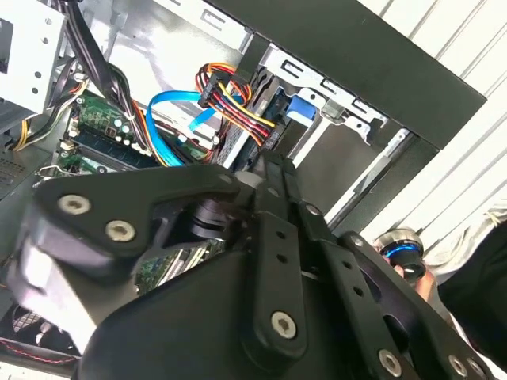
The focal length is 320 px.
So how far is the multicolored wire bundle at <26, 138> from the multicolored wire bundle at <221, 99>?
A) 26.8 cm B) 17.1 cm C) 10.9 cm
A) 26.8 cm
